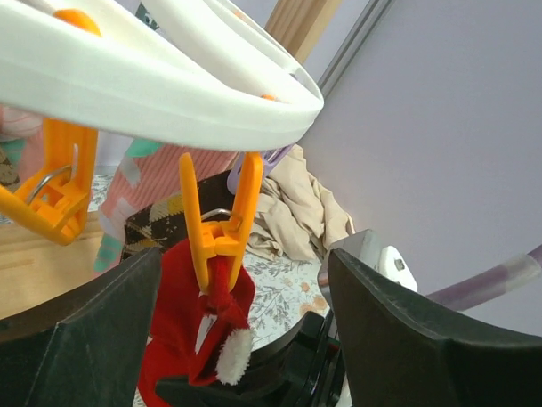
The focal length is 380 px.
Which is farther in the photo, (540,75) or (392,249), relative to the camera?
(540,75)

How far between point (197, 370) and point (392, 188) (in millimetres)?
616

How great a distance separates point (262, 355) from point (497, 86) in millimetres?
597

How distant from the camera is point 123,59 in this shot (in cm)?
8.2

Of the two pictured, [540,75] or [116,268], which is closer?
[116,268]

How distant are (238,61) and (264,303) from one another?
0.548 meters

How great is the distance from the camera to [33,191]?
10.5cm

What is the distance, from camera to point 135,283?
11.4 cm

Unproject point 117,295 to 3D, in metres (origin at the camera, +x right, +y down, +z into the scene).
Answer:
(-0.040, 0.024, 0.098)

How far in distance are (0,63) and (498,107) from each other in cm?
69.3

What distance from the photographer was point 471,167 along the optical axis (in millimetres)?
652

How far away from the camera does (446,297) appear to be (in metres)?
0.154

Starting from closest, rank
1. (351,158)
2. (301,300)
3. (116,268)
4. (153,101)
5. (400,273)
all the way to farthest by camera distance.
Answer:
1. (153,101)
2. (116,268)
3. (400,273)
4. (301,300)
5. (351,158)

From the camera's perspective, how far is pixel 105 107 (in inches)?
3.33

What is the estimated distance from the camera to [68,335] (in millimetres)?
72

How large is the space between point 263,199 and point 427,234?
31.0 centimetres

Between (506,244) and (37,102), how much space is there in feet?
2.270

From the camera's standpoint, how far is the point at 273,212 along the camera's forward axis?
0.736 m

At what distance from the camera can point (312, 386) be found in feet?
0.602

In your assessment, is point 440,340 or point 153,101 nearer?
point 440,340

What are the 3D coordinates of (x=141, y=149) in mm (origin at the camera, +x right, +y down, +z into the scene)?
(-109, -46, 316)

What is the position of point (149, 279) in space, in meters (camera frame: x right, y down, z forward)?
(-0.042, 0.026, 0.130)

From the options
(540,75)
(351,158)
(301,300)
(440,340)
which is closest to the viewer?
(440,340)
